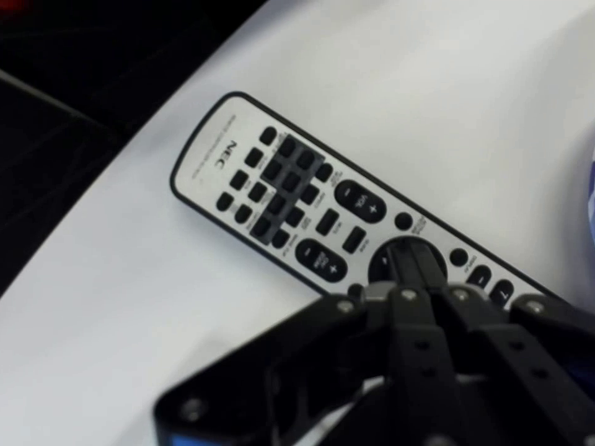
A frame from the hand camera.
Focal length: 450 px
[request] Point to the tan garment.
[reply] Not in frame.
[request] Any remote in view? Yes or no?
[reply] Yes.
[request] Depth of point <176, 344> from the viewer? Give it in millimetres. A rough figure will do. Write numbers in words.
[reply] Two hundred millimetres.
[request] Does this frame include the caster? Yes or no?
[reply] No.
